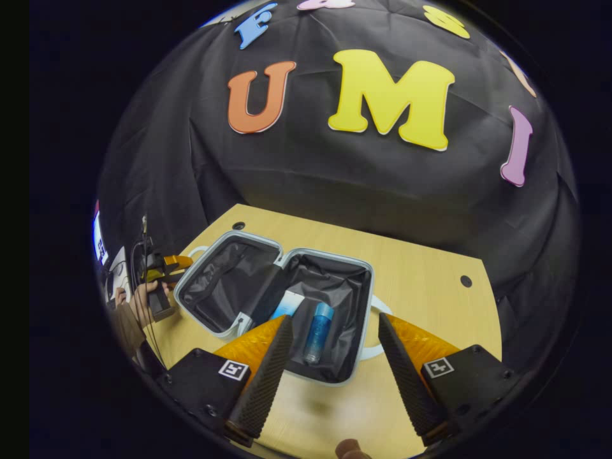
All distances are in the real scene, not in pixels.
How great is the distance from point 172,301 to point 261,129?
66.4cm

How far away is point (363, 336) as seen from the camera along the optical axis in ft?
1.035

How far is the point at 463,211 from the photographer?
558mm

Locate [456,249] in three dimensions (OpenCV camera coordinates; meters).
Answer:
(0.575, 0.073, 0.651)

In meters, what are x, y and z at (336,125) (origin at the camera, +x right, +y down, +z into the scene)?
(0.084, -0.371, 0.581)

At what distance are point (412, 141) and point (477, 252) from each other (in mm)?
544

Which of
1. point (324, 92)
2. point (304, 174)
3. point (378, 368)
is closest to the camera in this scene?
point (378, 368)

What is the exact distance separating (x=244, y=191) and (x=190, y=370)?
0.785 m

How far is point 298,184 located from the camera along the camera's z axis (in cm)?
74.9

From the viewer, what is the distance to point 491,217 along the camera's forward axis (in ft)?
1.691

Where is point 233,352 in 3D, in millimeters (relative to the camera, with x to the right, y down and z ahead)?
(-42, 73, 90)

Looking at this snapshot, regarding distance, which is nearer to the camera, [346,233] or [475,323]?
[475,323]

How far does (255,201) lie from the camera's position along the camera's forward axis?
0.817m

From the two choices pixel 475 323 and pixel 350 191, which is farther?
pixel 350 191

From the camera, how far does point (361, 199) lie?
0.703 meters

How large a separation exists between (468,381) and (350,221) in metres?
0.749

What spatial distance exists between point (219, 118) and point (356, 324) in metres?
0.853

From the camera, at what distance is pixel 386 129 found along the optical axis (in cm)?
52.4

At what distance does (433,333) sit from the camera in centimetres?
37.0

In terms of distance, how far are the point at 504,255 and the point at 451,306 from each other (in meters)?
0.462

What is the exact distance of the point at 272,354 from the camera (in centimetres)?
9.2

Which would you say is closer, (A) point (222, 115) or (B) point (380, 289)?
(B) point (380, 289)

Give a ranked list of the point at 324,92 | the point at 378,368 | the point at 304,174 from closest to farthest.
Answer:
the point at 378,368, the point at 324,92, the point at 304,174
